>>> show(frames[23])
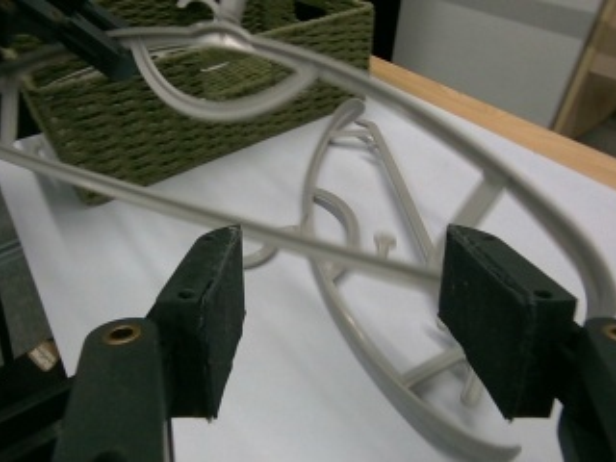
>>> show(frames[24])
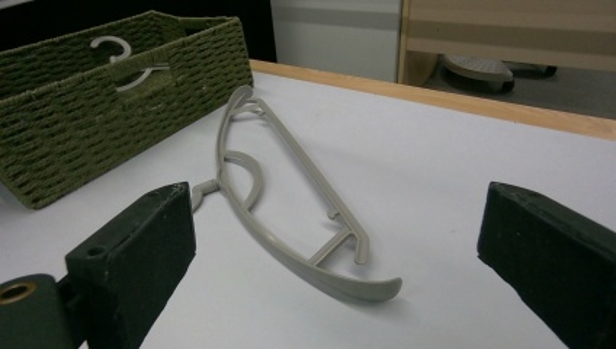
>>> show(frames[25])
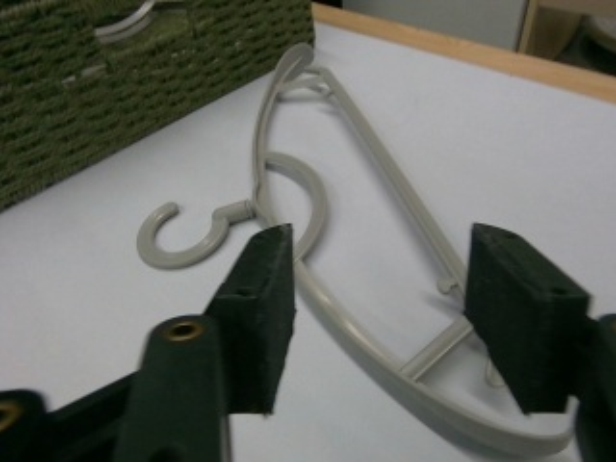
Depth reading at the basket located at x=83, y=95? Approximately 34.4 cm.
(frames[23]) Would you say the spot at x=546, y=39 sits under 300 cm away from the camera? Yes
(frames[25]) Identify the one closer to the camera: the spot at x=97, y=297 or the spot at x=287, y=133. That's the spot at x=97, y=297.
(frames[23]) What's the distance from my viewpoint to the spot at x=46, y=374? Close to 37.7 cm.
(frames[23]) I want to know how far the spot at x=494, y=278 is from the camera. Depth: 7.9 cm.
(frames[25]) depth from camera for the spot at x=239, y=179 Estimated at 33.7 cm.
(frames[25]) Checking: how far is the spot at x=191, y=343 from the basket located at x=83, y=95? That's roughly 34.1 cm.
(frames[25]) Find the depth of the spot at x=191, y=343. About 6.8 cm.
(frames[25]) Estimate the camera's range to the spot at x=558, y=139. It's about 32.0 cm away.
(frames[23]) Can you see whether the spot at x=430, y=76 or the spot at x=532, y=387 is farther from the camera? The spot at x=430, y=76 sits farther back.
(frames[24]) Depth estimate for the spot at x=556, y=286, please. 6.8 cm, roughly.
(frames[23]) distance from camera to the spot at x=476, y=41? It's 151.3 cm away.
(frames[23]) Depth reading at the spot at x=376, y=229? It's 38.4 cm away.
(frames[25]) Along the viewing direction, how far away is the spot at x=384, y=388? I'd estimate 20.7 cm.
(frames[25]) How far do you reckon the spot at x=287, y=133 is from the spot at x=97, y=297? Approximately 19.8 cm.
